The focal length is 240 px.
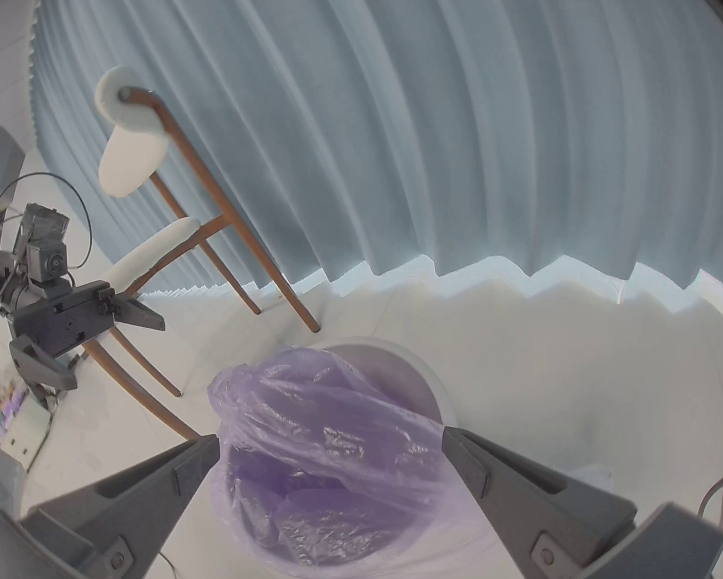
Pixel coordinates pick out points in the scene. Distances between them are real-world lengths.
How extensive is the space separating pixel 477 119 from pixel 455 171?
0.384 ft

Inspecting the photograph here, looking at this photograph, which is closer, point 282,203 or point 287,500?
point 287,500

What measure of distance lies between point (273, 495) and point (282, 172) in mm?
680

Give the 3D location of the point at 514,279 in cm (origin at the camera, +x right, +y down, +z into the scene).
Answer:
(36.7, -3.1, 54.3)

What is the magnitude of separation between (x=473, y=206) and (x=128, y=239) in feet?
6.892

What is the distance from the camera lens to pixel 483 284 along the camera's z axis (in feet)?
1.880

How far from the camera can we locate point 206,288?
135.9 centimetres

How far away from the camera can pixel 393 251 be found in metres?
0.686

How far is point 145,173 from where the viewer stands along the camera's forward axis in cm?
49.0

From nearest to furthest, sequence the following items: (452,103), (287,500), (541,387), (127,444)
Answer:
(287,500)
(541,387)
(452,103)
(127,444)

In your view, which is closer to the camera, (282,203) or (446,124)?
(446,124)

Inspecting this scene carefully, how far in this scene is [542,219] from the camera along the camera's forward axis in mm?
433

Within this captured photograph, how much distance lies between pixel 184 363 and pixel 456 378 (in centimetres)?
98.5

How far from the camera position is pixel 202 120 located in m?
0.568

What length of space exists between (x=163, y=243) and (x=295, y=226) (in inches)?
18.79

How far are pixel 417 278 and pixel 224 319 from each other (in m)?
0.807

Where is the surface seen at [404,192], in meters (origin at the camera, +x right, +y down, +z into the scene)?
(0.111, -0.245, 0.607)

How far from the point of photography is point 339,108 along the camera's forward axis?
0.472 metres

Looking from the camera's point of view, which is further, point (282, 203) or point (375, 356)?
point (282, 203)

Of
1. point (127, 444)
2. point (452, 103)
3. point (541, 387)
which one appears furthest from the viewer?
point (127, 444)

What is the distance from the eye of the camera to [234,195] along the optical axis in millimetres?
726

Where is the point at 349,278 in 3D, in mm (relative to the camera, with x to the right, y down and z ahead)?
(-38, -37, 814)

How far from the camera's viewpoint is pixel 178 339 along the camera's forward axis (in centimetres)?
99.2
